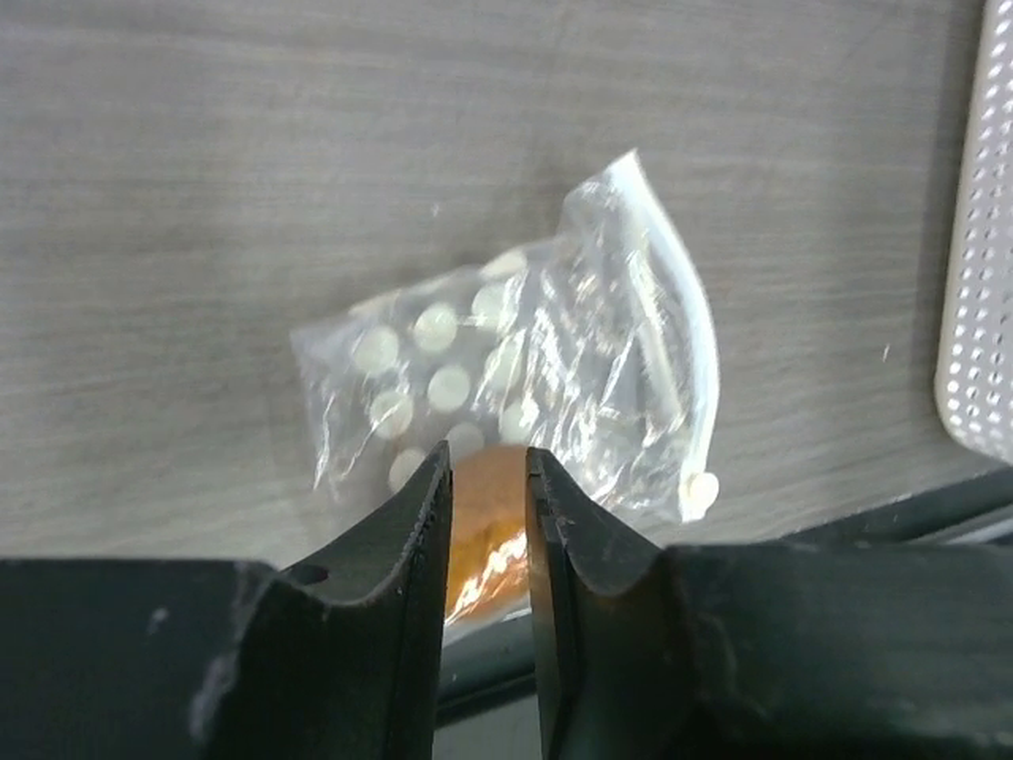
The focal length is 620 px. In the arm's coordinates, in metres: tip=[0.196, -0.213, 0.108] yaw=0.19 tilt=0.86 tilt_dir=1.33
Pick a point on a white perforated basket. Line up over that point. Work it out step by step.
White perforated basket: at (975, 344)
Going straight down, the gripper lands at: (383, 404)
Error right in the image ≈ 0.330 m
Error up in the image ≈ 0.017 m
Image right, in the arm's axes = (cos(yaw), sin(yaw)) = (cos(0.19), sin(0.19)) = (0.982, 0.189)
Image up, in the arm's axes = (-sin(yaw), cos(yaw)) = (-0.189, 0.982)
Move = error right * image right + error up * image up = 0.330 * (0.982, 0.189) + 0.017 * (-0.189, 0.982) = (0.321, 0.079) m
New position = tip + move = (0.196, -0.213) + (0.321, 0.079) = (0.517, -0.134) m
Length of the move = sqrt(0.321^2 + 0.079^2) = 0.331 m
Lined up before the move (within 0.02 m)? 0.331 >= 0.02, so no
